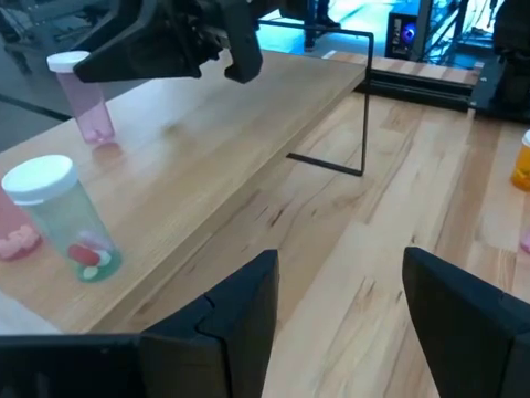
<question>If a printer prints this photo starting from its top edge, which of the pink bottle near column 84, row 93 or the pinkish medicine bottle near column 0, row 224 gets printed first?
A) the pinkish medicine bottle
B) the pink bottle</question>
<answer>B</answer>
<question>If the photo is rotated 90 degrees clockwise, which ends up farther right: the pinkish medicine bottle near column 0, row 224 or the pink bottle near column 84, row 93?
A) the pinkish medicine bottle
B) the pink bottle</question>
<answer>B</answer>
<question>Was the camera aimed too far right to have the white cap near column 42, row 178 centred?
A) yes
B) no</question>
<answer>A</answer>
